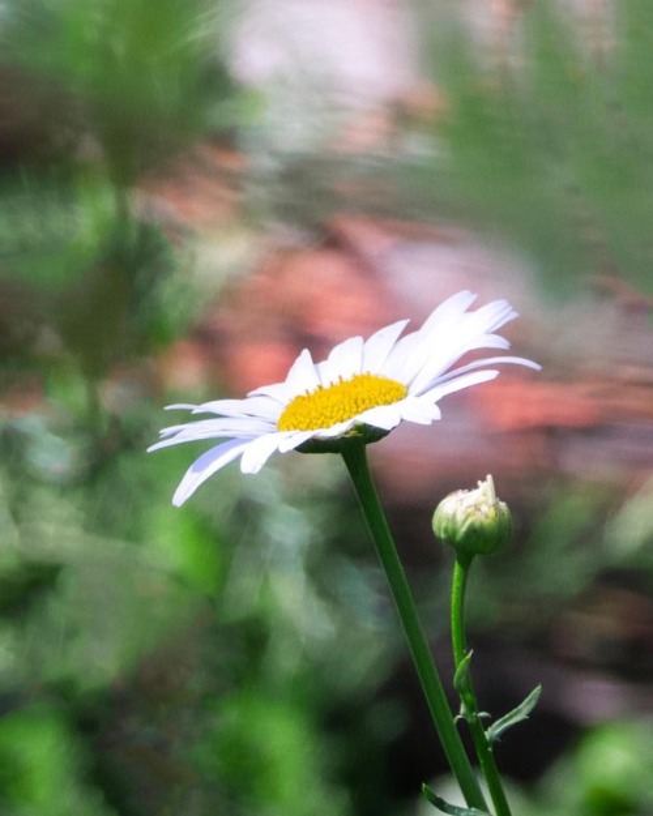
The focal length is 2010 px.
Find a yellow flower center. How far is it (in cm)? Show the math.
Location: (340, 402)
Opposite edges: (277, 423), (404, 385)
Size in the image = √((404 - 277)² + (423 - 385)²) = 133 px
Real size ≈ 2.4 cm
Distance = focal length · real size / size in the image = 2010 · 2.4 / 133 = 36.3 cm
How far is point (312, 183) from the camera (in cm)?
47.7
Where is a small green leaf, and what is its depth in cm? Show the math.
Location: (513, 716)
Opposite edges: (487, 739), (541, 691)
Size in the image = √((541 - 487)² + (739 - 691)²) = 72 px
Real size ≈ 1.2 cm
Distance = focal length · real size / size in the image = 2010 · 1.2 / 72 = 33.5 cm
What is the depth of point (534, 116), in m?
0.376
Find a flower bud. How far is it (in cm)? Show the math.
Location: (473, 520)
Opposite edges: (432, 521), (511, 518)
Size in the image = √((511 - 432)² + (521 - 518)²) = 79 px
Real size ≈ 1.4 cm
Distance = focal length · real size / size in the image = 2010 · 1.4 / 79 = 35.6 cm
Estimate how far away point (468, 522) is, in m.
0.350
